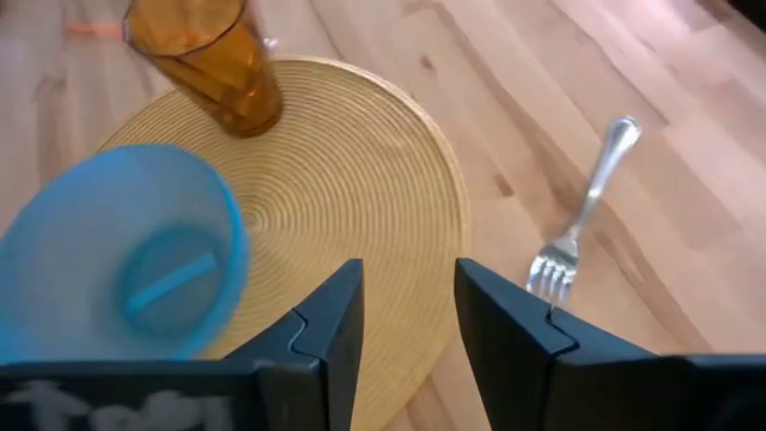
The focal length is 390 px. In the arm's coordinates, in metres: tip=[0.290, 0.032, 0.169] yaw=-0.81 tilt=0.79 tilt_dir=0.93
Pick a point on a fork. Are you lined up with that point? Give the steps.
Fork: at (557, 261)
Where the gripper would land, going straight down: (440, 343)
Gap right in the image ~ 0.087 m
Gap up in the image ~ 0.055 m
Image right, in the arm's axes = (cos(yaw), sin(yaw)) = (cos(-0.81), sin(-0.81)) = (0.689, -0.724)
Image up, in the arm's axes = (-sin(yaw), cos(yaw)) = (0.724, 0.689)
Move = gap right * image right + gap up * image up = 0.087 * (0.689, -0.724) + 0.055 * (0.724, 0.689) = (0.100, -0.025) m
Target = tip + move = (0.290, 0.032) + (0.100, -0.025) = (0.390, 0.007) m
Length of the move = sqrt(0.100**2 + (-0.025)**2) = 0.103 m
Lined up (within 0.02 m)? 0.103 >= 0.02, so no
